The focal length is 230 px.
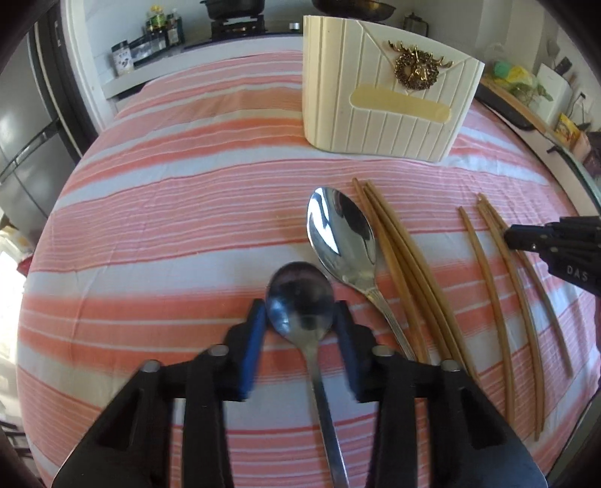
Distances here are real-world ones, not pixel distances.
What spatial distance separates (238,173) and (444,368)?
188 millimetres

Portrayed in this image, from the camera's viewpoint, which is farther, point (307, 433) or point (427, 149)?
point (427, 149)

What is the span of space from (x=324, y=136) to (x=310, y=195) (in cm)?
6.4

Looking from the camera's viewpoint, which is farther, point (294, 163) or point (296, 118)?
point (296, 118)

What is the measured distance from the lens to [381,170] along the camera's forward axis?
0.609 ft

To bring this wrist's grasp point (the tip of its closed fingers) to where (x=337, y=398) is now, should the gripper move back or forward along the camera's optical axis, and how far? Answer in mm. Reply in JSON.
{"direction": "back", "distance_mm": 31}

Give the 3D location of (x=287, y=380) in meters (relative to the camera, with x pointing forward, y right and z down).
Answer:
(0.105, -0.005, 0.067)

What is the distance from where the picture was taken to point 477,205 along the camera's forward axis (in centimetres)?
17.3

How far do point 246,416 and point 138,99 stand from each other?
557 mm

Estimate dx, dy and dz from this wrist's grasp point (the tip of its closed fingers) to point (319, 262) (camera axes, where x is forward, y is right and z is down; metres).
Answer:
(0.010, 0.013, -0.026)

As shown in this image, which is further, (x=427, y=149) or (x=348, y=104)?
(x=427, y=149)

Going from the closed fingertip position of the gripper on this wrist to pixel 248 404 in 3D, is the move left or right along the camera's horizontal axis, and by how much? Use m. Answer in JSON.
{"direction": "left", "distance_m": 0.025}

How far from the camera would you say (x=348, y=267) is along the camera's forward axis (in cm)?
12.9

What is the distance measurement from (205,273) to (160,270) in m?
0.034

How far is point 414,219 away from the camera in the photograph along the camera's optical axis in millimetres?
160

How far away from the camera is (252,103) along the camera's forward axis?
254 millimetres

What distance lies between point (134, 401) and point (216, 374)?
33mm

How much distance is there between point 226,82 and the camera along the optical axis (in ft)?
1.032

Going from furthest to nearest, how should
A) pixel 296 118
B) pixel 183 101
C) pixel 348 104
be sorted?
pixel 183 101, pixel 296 118, pixel 348 104

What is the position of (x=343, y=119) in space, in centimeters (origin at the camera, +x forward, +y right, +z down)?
(17.0, 3.8, -10.8)

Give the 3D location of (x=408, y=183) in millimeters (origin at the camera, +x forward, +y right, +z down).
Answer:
(180, 96, -56)

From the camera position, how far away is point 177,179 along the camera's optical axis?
0.586ft

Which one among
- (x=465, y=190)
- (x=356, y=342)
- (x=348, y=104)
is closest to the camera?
(x=356, y=342)

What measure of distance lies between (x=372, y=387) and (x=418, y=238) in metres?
0.118

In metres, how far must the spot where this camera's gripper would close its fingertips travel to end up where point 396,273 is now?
0.065

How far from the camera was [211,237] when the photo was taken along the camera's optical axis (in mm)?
148

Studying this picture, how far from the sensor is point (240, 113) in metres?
0.237
